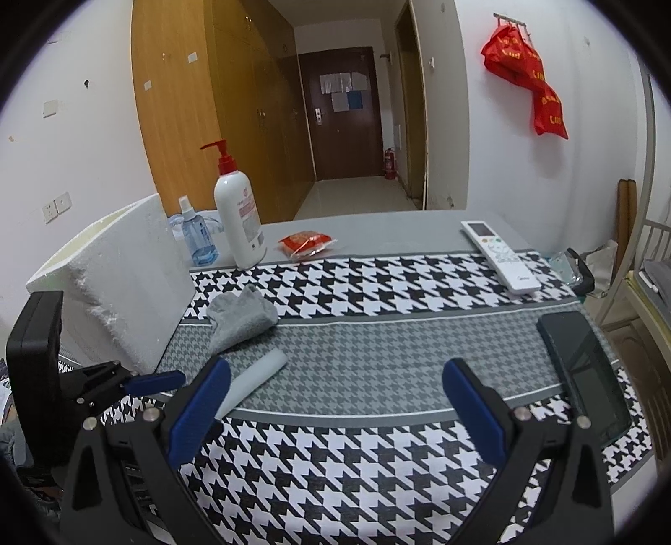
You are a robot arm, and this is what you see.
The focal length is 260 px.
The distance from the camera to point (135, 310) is 214 mm.
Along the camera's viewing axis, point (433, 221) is 436 mm out.
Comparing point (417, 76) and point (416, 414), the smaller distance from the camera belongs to point (416, 414).
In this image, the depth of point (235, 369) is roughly 232 mm.
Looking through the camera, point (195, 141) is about 1131 mm away.
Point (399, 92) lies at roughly 2202 mm from the camera.
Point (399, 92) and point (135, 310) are 3087 mm apart.
